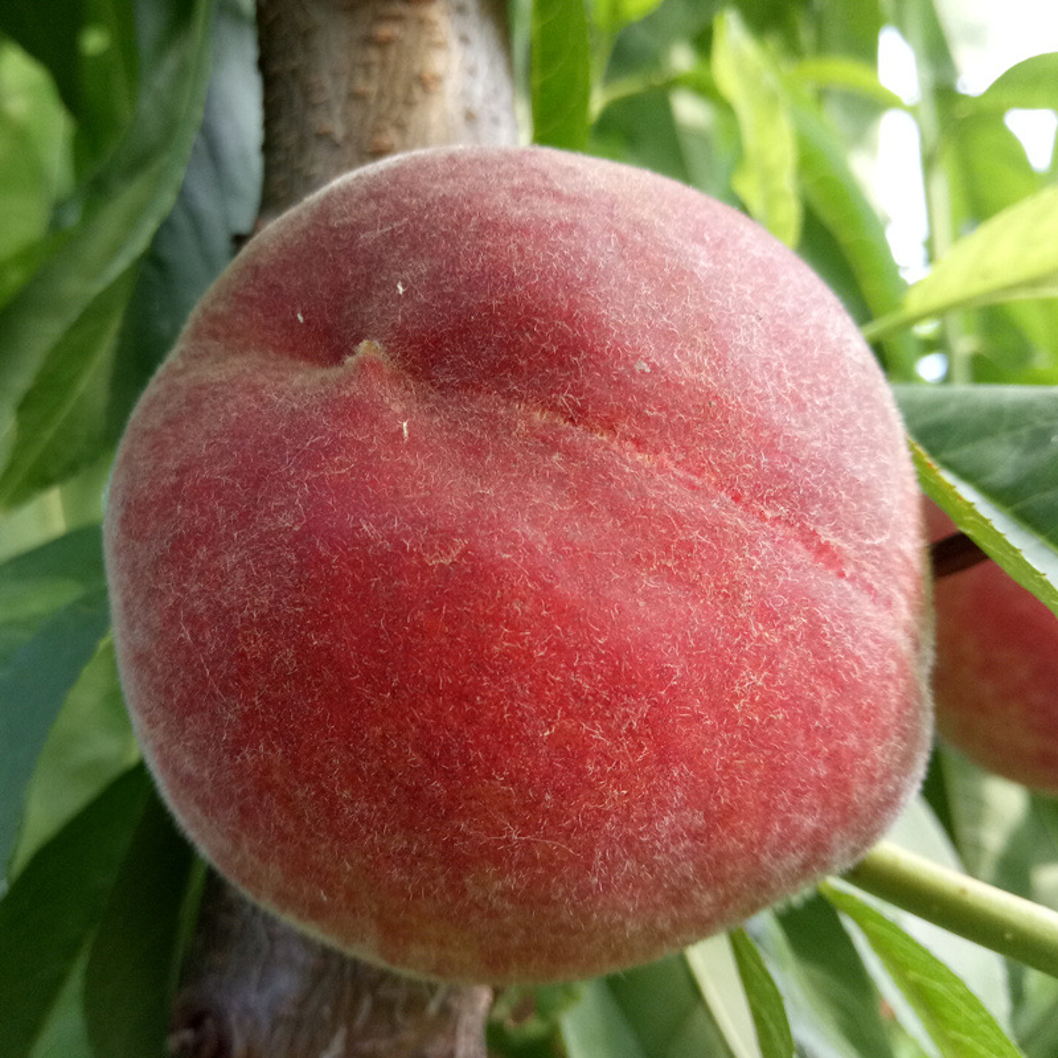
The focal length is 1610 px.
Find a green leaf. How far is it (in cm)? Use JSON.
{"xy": [853, 226], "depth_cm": 36.1}
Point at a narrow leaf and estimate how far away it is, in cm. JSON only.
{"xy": [758, 128], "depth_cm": 32.0}
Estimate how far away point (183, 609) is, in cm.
22.8
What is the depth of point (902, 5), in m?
0.412
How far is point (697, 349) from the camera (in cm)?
23.1
